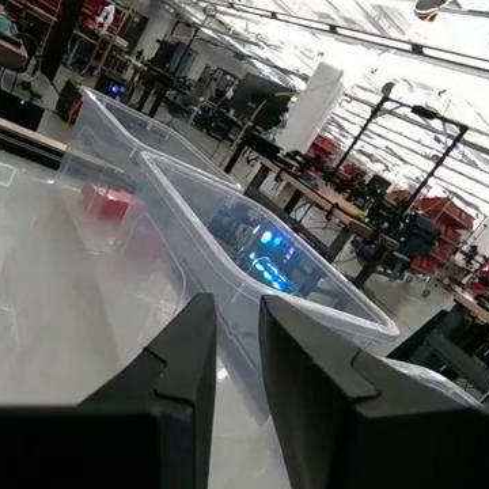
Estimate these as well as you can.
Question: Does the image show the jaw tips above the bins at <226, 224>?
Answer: No.

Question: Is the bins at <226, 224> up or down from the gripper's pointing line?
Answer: Down.

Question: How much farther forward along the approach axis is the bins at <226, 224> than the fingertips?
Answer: 42.3 centimeters.

